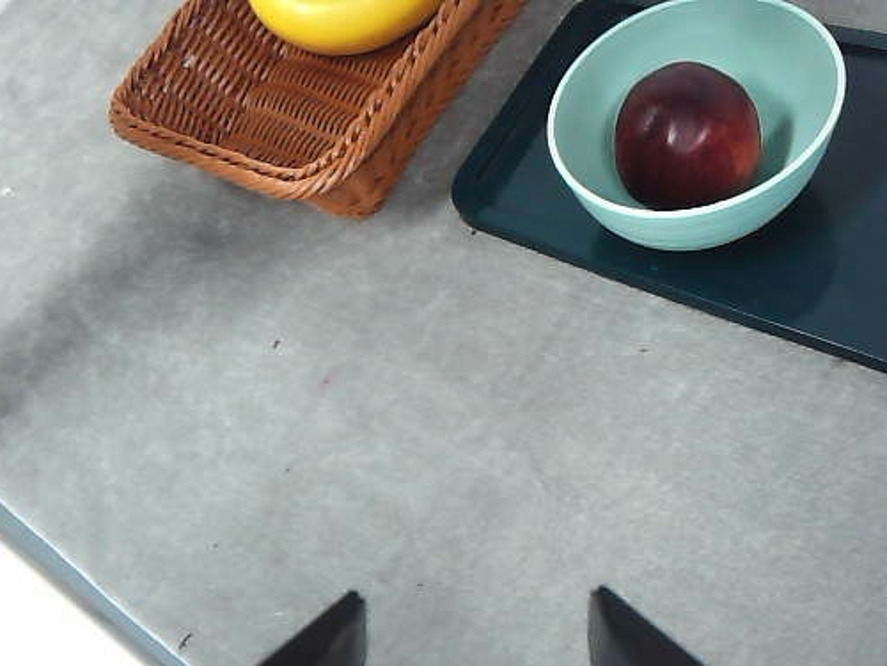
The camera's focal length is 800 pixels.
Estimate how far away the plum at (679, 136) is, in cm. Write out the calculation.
True size ≈ 6.1 cm
Opposite edges: (614, 136), (760, 136)
Apparent size = 760 − 614 = 146 px
Depth = focal length × true size / apparent size = 800 × 6.1 / 146 = 33.4 cm
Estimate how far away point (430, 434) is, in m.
0.38
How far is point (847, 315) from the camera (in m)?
0.33
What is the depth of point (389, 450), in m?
0.38
